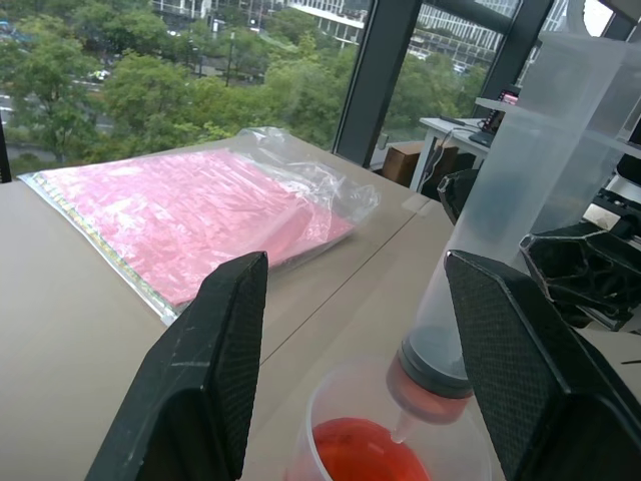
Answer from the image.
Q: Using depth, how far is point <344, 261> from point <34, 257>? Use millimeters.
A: 314mm.
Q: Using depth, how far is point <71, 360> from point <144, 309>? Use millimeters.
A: 69mm.
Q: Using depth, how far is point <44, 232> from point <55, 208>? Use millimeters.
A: 47mm.
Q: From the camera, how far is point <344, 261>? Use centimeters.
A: 48.5cm.
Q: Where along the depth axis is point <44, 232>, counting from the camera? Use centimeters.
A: 38.1cm.
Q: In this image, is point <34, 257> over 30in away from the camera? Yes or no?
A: No.
